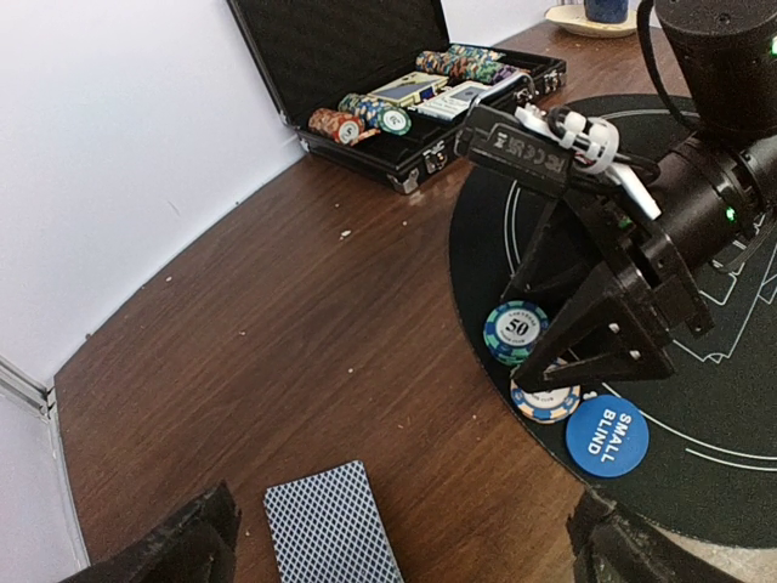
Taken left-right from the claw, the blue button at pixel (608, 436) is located 0.113 m right.
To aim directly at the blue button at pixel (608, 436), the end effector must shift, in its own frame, down.
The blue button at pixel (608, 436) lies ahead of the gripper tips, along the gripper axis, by 0.087 m.
